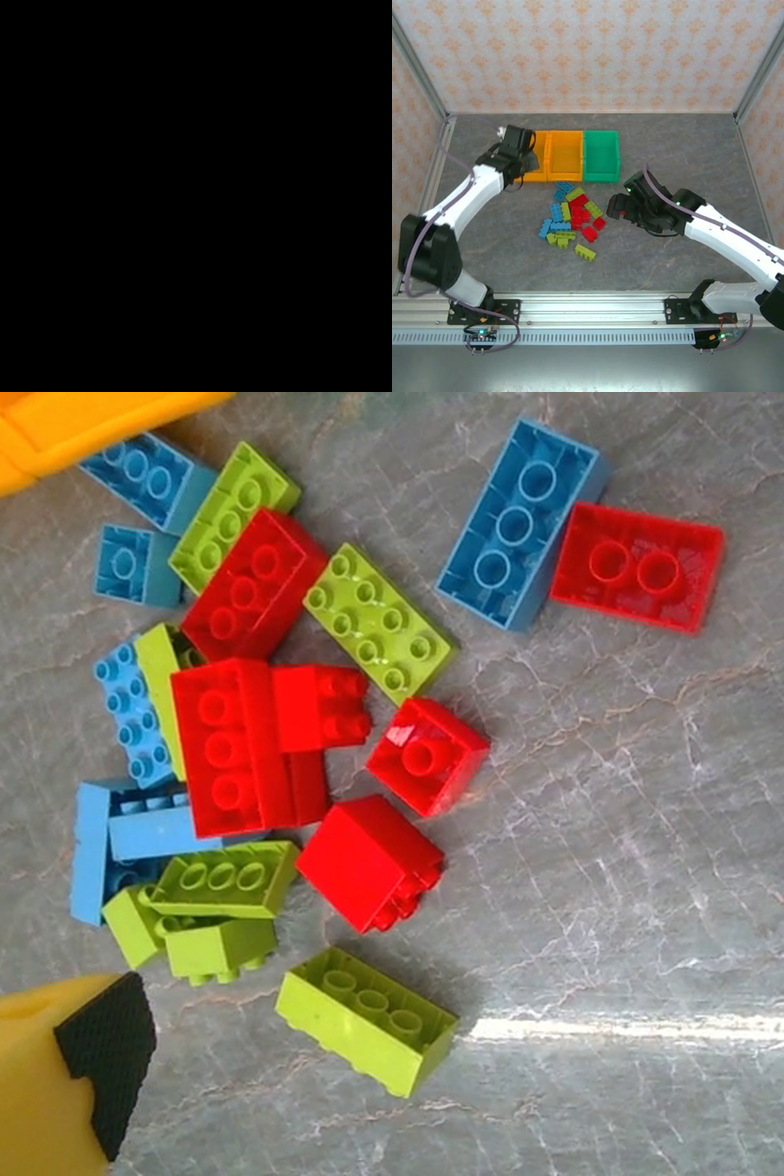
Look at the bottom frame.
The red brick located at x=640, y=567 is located 0.160 m from the end effector's fingertips.
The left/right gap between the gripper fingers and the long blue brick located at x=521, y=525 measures 0.013 m right.
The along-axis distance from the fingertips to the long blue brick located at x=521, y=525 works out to 0.178 m.
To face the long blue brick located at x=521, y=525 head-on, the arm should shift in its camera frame up.
